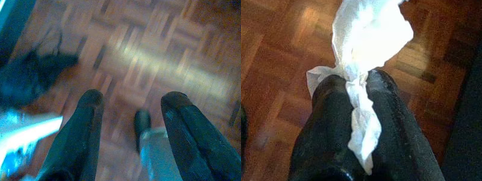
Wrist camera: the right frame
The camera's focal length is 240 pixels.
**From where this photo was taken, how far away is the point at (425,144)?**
6.7 cm

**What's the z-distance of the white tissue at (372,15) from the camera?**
7.9 cm

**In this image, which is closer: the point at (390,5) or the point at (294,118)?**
The point at (390,5)

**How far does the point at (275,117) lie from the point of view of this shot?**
67.2 cm

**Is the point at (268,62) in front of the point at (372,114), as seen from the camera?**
Nope

